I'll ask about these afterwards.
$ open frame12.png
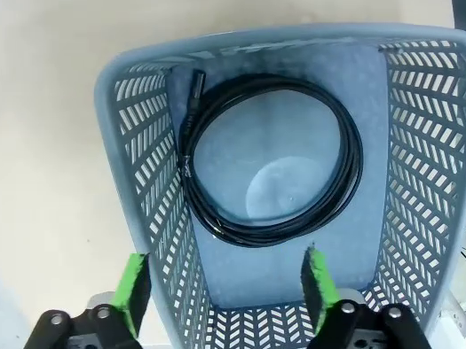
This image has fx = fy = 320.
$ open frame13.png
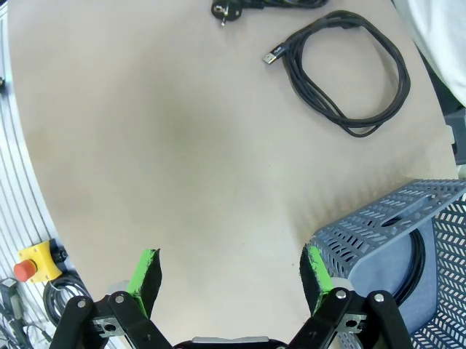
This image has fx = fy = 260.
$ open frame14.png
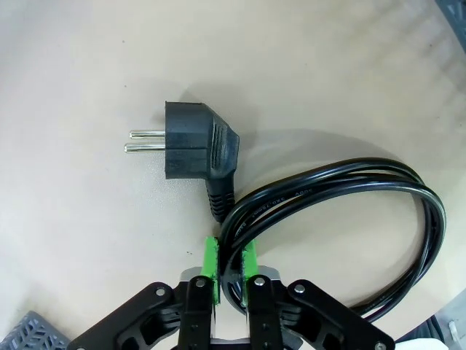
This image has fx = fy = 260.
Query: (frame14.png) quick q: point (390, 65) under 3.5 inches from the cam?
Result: no
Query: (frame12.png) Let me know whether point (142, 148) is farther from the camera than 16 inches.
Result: no
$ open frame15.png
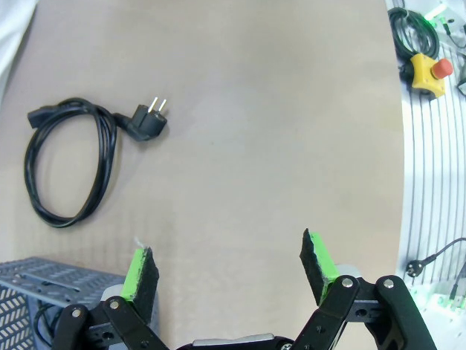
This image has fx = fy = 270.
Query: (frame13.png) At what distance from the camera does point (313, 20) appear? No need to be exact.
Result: I'd estimate 12 inches.
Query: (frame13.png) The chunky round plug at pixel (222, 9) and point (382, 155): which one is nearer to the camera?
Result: The chunky round plug at pixel (222, 9), it seems.
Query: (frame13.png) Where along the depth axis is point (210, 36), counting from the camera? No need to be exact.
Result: About 11 inches.
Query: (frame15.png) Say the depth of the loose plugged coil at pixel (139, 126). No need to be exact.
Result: The camera is 11 inches from the loose plugged coil at pixel (139, 126).
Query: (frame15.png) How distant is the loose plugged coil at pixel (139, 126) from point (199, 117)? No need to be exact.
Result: About 3 inches.
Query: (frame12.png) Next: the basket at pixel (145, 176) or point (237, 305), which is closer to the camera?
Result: Should be the basket at pixel (145, 176).
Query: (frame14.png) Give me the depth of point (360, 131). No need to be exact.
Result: It's roughly 5 inches from the lens.
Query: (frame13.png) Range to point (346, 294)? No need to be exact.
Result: I'd say 4 inches.
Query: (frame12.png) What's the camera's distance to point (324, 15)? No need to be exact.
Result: I'd estimate 10 inches.
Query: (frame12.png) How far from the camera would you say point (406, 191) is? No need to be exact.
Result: 10 inches from the camera.
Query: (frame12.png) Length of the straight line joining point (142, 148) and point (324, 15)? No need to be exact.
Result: roughly 7 inches
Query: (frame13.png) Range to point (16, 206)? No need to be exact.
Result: Depth: 16 inches.
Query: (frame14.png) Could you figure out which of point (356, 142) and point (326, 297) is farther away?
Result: I'd go with point (356, 142).
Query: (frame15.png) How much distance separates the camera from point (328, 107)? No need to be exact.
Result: It's roughly 13 inches from the lens.
